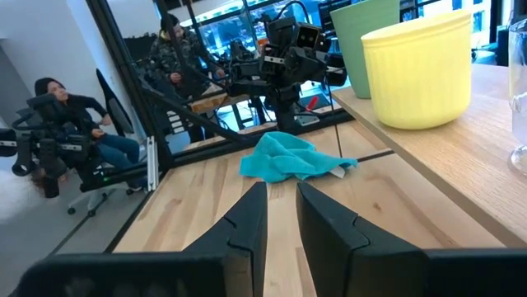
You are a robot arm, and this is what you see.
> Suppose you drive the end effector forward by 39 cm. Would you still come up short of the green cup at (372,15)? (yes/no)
No
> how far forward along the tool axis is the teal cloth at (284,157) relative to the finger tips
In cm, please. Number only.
39
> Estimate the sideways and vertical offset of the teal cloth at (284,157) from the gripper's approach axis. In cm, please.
right 3, then down 15
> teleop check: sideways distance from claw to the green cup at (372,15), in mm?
right 121
